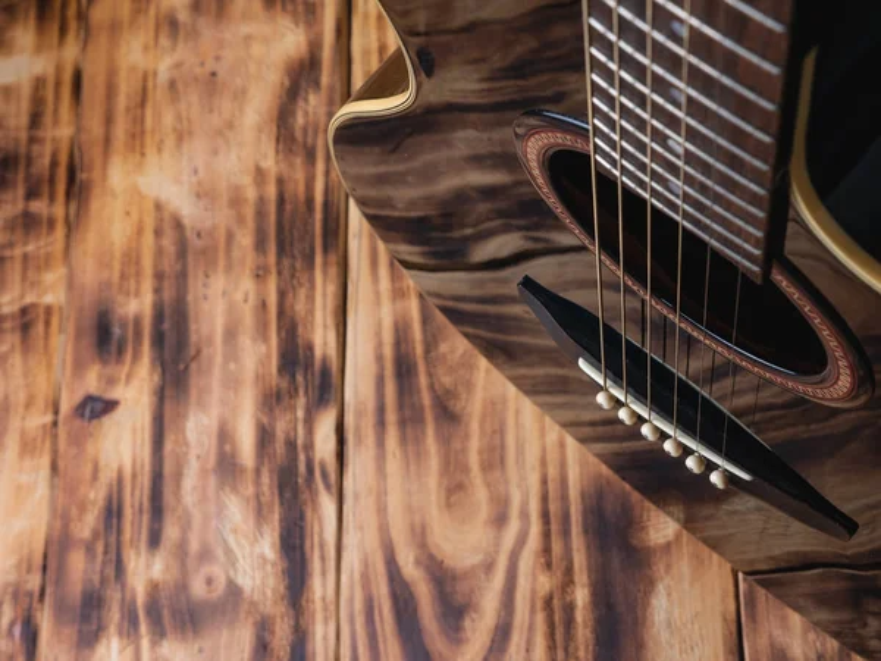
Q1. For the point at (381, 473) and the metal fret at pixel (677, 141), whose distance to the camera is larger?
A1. The point at (381, 473)

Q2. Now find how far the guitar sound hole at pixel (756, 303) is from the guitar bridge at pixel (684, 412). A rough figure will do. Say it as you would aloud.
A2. Six centimetres

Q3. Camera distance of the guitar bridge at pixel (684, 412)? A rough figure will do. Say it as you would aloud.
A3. Fifty-four centimetres

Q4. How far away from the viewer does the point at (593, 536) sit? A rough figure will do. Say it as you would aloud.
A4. Sixty-three centimetres

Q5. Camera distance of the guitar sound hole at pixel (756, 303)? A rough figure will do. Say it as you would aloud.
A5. Forty-nine centimetres

